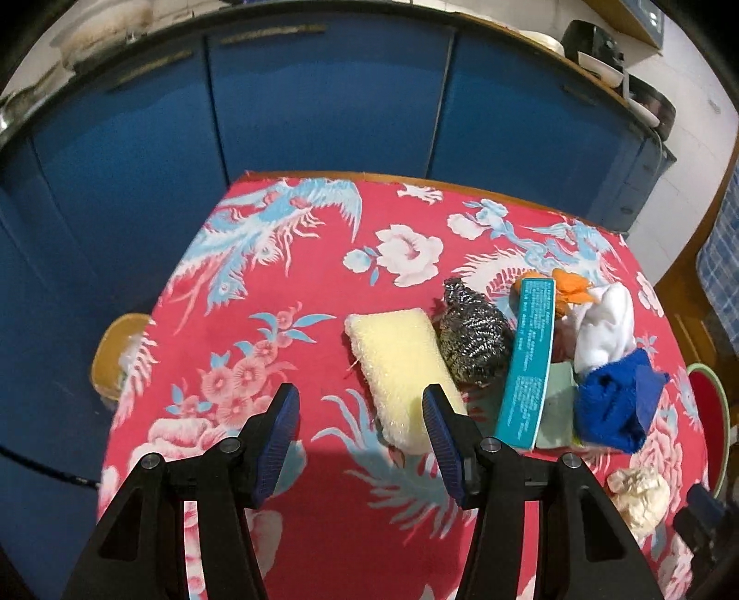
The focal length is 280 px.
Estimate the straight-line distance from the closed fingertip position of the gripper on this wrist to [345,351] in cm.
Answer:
4.7

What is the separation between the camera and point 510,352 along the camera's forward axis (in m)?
0.135

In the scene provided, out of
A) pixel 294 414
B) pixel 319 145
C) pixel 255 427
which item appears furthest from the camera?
pixel 319 145

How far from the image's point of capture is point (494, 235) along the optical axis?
253 millimetres

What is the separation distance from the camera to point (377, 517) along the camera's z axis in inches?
4.68

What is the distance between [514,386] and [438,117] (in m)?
0.495

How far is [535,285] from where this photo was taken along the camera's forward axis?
0.130 meters

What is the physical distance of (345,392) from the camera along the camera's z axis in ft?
0.521

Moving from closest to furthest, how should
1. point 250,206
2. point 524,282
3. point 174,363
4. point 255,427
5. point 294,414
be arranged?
1. point 255,427
2. point 294,414
3. point 524,282
4. point 174,363
5. point 250,206

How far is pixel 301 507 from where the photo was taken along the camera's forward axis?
0.393 feet

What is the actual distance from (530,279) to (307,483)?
15.9 centimetres

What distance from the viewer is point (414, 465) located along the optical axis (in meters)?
0.135

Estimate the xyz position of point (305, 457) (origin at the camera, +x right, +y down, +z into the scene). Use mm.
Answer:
(-31, 75, 136)

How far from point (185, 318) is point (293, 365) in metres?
0.093

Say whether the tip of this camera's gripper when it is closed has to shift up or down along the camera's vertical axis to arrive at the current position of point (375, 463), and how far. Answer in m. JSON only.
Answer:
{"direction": "down", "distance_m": 0.043}

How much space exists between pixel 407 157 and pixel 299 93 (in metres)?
0.234

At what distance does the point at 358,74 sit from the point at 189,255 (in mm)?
363

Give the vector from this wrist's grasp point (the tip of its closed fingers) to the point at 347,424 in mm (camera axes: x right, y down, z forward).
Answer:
(-9, 25, 17)

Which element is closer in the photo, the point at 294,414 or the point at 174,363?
the point at 294,414

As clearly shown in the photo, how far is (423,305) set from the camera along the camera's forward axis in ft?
0.648

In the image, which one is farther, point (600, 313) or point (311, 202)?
point (311, 202)

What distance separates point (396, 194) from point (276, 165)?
0.853 ft

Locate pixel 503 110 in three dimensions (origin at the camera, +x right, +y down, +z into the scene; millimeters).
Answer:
(276, -406, 405)

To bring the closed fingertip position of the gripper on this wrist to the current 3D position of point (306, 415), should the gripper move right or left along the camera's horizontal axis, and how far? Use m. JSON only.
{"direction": "left", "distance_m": 0.031}

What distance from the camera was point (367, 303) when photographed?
0.196 meters

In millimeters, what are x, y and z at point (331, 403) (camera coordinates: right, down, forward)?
(-18, 49, 154)

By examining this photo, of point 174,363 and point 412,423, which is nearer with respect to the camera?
point 412,423
